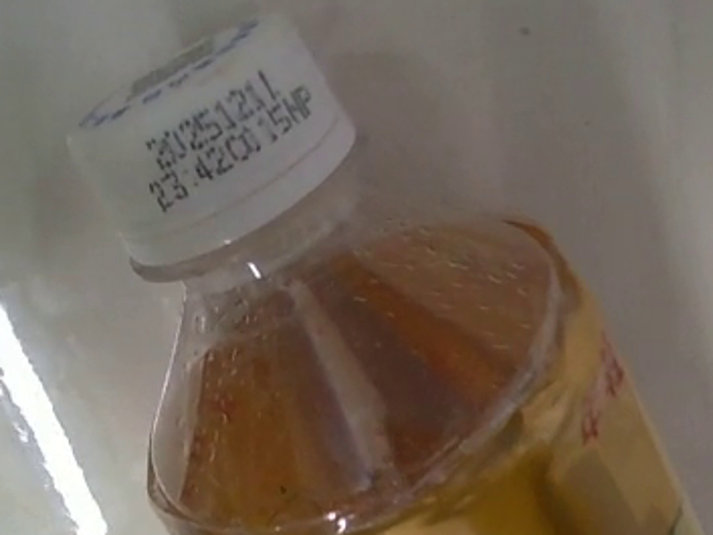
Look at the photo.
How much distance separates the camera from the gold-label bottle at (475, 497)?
8.6 centimeters

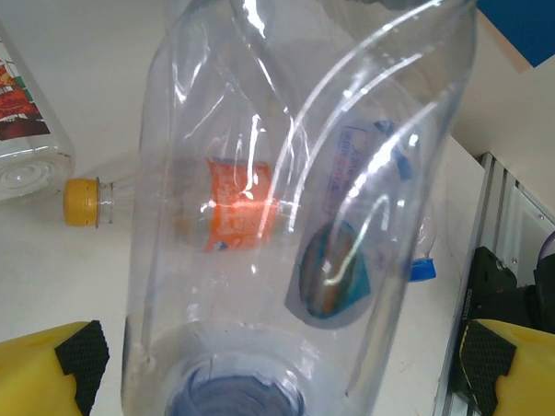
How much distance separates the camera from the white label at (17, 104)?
19.8 centimeters

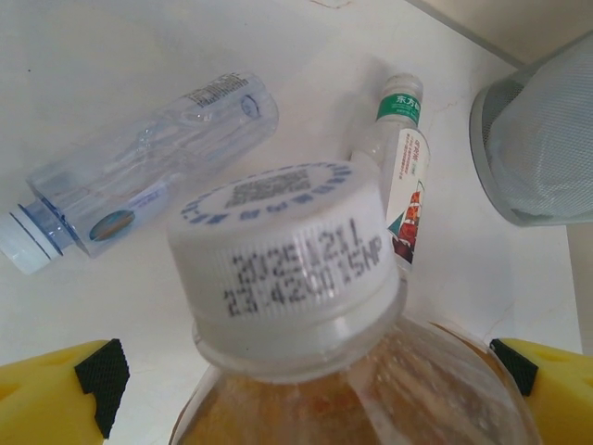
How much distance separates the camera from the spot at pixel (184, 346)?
24.6 centimeters

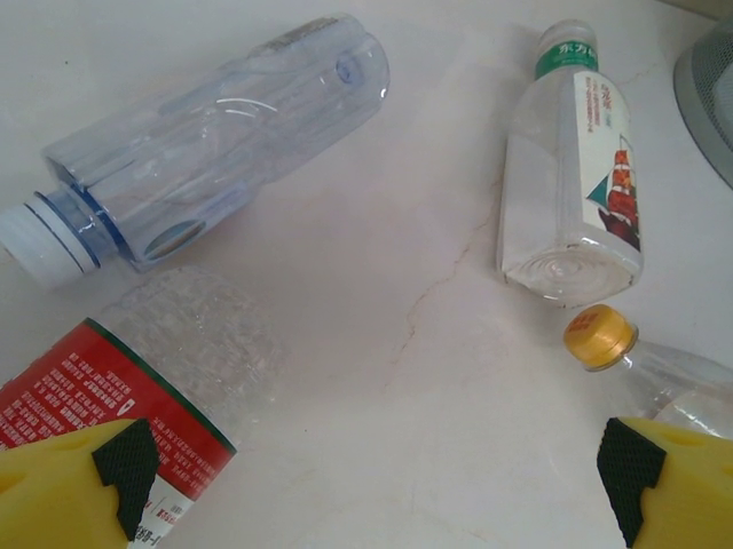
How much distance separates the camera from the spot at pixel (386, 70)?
23.4 centimeters

